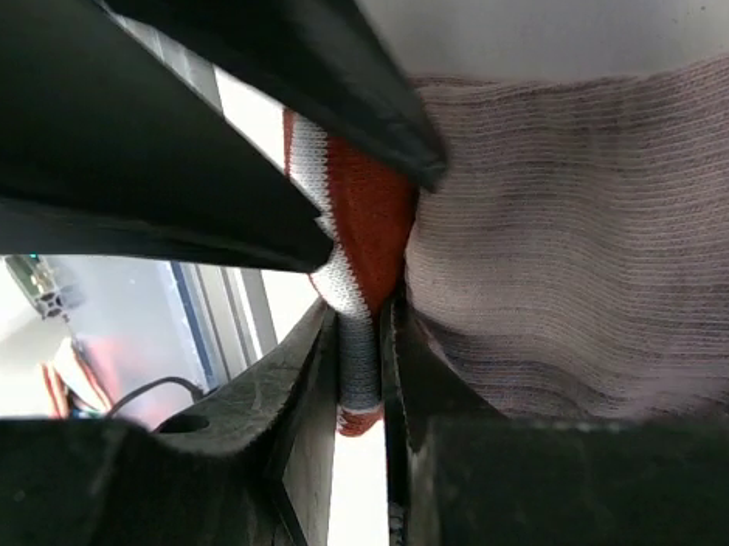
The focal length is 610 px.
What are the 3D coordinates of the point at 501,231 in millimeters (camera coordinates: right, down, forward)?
(26, -8, 113)

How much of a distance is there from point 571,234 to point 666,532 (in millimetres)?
78

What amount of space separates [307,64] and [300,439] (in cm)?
4.3

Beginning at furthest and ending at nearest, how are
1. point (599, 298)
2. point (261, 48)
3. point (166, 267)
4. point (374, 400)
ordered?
point (166, 267) → point (374, 400) → point (599, 298) → point (261, 48)

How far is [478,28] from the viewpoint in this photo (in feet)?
0.347

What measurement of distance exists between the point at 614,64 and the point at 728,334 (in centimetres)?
4.3

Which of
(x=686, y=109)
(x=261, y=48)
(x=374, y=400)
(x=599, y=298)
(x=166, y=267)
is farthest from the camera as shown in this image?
(x=166, y=267)

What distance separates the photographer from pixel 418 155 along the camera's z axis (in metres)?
0.088

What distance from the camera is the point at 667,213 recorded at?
0.284 feet

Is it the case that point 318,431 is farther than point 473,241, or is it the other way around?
point 473,241

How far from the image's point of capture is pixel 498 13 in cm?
10.1

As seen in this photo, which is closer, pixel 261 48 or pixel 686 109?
pixel 261 48

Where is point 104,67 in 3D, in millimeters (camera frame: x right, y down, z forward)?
(-34, -27, 80)

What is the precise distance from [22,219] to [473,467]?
0.185 feet

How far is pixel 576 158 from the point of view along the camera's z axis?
3.77 inches

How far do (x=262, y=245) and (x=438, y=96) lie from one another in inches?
1.80

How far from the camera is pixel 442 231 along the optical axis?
0.123m

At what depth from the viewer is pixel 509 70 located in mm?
104

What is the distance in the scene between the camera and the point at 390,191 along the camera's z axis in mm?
124

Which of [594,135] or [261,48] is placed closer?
[261,48]

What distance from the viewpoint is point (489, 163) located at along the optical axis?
108 mm

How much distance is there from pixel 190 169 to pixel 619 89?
6.2 centimetres

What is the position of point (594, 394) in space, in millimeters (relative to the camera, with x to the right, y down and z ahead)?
(42, 22, 112)
